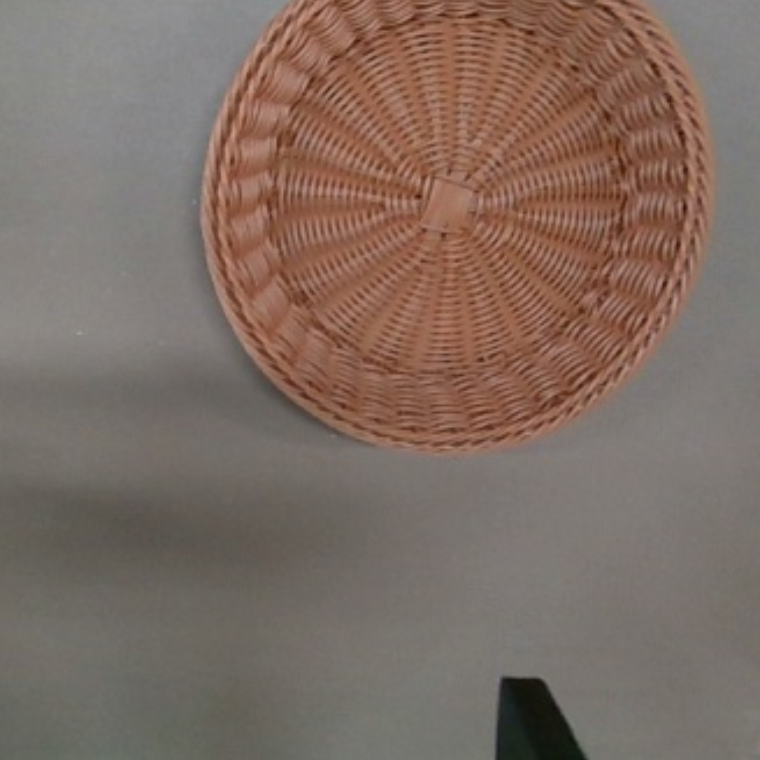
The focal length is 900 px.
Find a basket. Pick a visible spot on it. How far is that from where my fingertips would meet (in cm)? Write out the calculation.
Where the fingertips would meet: pixel (239, 691), depth ≈ 16.3 cm
Basket: pixel (456, 191), depth ≈ 55.4 cm
Forward = object depth − fingertip depth = 55.4 − 16.3 = 39.1 cm
Right of the fingertips ≈ 10.5 cm
Down from the fingertips ≈ -18.2 cm
Distance = √(forward² + right² + down²) = √(39.1² + 10.5² + (-18.2)²) = 44.4 cm
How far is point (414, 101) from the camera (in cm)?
54.0
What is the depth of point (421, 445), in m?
0.551
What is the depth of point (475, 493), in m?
0.619
